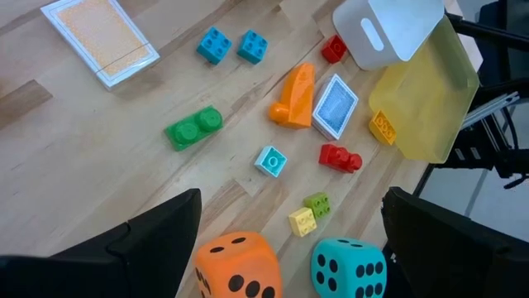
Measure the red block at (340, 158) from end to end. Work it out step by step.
True size: about 6.7 cm
Edges: (321, 151), (360, 166)
Size in pixels = sqrt((360 - 321)^2 + (166 - 151)^2) = 42 px
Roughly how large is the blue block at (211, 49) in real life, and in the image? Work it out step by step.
True size: about 3.7 cm
Edges: (206, 58), (222, 34)
Size in pixels = sqrt((222 - 206)^2 + (58 - 34)^2) = 29 px
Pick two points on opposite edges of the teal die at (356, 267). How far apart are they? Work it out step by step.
True size: about 10.5 cm
Edges: (312, 267), (385, 267)
Size in pixels = 385 - 312 = 73 px
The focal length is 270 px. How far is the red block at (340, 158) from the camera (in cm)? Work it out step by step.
Depth = focal length * true size / size in pixels = 270 * 6.7 / 42 = 43.1 cm
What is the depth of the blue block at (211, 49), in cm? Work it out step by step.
Depth = focal length * true size / size in pixels = 270 * 3.7 / 29 = 34.4 cm
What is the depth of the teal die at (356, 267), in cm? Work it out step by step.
Depth = focal length * true size / size in pixels = 270 * 10.5 / 73 = 38.8 cm
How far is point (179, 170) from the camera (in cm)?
32.9
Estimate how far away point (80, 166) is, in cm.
28.0
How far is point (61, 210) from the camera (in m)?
0.270
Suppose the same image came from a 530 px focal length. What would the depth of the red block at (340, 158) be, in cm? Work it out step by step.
Depth = focal length * true size / size in pixels = 530 * 6.7 / 42 = 84.5 cm
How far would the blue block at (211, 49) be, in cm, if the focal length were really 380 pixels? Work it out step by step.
Depth = focal length * true size / size in pixels = 380 * 3.7 / 29 = 48.5 cm
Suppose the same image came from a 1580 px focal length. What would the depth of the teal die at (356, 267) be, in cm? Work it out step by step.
Depth = focal length * true size / size in pixels = 1580 * 10.5 / 73 = 227.3 cm
